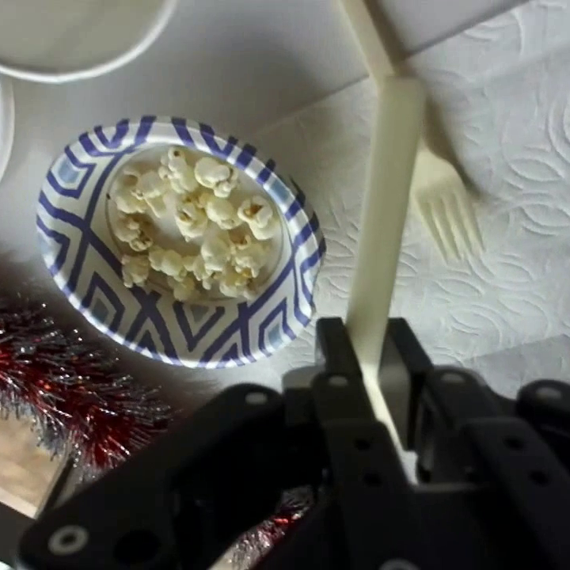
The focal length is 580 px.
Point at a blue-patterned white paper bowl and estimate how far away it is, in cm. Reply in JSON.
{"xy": [212, 333], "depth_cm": 33.7}
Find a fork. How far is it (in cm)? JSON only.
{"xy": [444, 204], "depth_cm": 28.5}
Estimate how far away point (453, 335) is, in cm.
33.9
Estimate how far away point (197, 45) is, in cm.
26.7
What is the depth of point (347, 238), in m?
0.308
